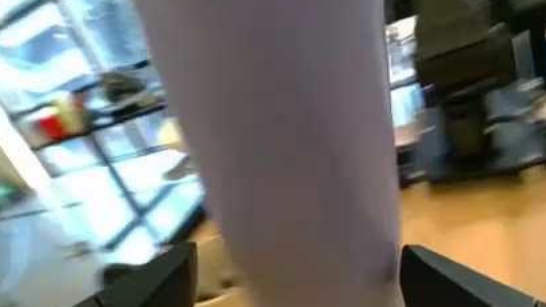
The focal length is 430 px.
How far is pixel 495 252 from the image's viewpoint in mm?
361

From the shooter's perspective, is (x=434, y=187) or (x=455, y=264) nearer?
(x=455, y=264)

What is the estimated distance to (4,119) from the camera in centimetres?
354.4

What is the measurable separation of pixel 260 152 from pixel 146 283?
0.033 metres

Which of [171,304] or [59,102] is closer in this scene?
[171,304]

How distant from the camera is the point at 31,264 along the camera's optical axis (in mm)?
2991

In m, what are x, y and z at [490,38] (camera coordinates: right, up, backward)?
(0.195, 0.103, -0.403)

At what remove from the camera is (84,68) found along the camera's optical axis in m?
3.800

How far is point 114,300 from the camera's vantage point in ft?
0.229

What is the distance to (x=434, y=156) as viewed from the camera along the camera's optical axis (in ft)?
1.621

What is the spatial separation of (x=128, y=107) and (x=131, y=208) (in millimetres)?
1230

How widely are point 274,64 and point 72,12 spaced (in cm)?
404.8

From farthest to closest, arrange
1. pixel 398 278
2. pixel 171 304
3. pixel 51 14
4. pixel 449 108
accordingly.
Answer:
1. pixel 51 14
2. pixel 449 108
3. pixel 398 278
4. pixel 171 304

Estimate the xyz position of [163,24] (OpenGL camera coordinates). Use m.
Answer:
(-0.020, 0.023, -0.078)

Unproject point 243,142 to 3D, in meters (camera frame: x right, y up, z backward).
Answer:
(-0.006, 0.002, -0.085)

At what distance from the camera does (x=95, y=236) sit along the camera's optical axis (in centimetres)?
298.4

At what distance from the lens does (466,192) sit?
45.1 cm

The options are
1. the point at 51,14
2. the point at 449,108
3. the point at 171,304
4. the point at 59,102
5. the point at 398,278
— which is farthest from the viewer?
the point at 51,14

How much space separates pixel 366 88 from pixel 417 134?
499mm

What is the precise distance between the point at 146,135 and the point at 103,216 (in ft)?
3.461

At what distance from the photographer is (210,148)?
0.289 ft

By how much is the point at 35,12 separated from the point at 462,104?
3925 millimetres
